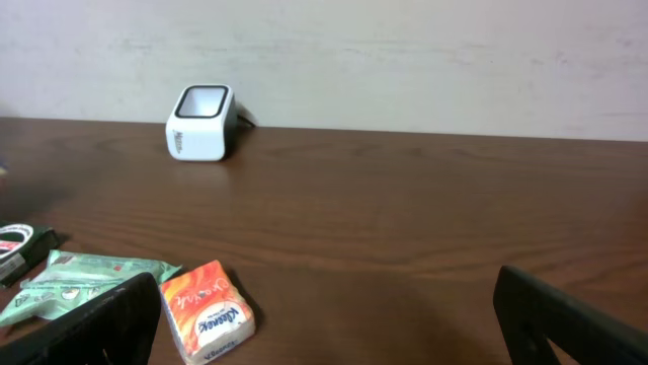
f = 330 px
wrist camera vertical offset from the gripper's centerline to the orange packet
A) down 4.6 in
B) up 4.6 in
A
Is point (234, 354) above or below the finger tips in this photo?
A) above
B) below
B
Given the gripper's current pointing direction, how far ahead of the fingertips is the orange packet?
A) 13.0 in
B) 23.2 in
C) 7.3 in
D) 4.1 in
D
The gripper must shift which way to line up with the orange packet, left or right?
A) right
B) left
B
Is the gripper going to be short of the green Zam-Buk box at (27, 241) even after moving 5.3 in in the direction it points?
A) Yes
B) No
A
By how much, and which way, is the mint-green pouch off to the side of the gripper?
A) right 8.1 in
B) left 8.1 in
B
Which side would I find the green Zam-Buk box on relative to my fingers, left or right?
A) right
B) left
B
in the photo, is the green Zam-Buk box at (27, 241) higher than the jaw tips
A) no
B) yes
B
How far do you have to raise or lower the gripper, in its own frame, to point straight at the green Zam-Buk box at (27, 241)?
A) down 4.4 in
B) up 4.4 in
A
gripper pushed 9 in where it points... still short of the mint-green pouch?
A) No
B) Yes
A
